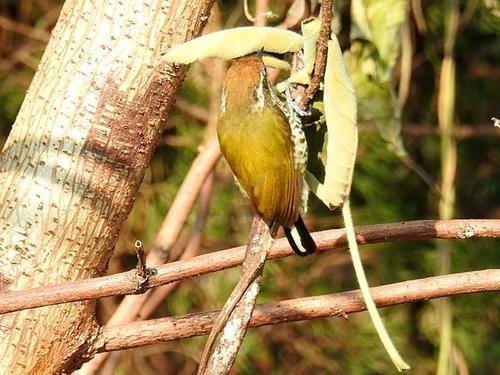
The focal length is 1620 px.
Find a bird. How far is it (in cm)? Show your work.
Location: (265, 150)
Edges: (235, 60), (299, 254)
Size in the image = √((299 - 235)² + (254 - 60)²) = 204 px
Physical size ≈ 9.4 cm
Distance from the camera = focal length · physical size / size in the image = 1620 · 9.4 / 204 = 74.6 cm
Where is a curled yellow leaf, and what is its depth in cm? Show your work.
Location: (235, 44)
Edges: (163, 56), (301, 36)
Size in the image = √((301 - 163)² + (56 - 36)²) = 139 px
Physical size ≈ 6.2 cm
Distance from the camera = focal length · physical size / size in the image = 1620 · 6.2 / 139 = 72.3 cm
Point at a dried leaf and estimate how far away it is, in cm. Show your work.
Location: (336, 132)
Edges: (332, 208), (336, 38)
Size in the image = √((336 - 332)² + (208 - 38)²) = 170 px
Physical size ≈ 7.3 cm
Distance from the camera = focal length · physical size / size in the image = 1620 · 7.3 / 170 = 69.6 cm
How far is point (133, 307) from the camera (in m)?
0.972
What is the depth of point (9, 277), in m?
0.780
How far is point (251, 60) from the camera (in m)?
0.738
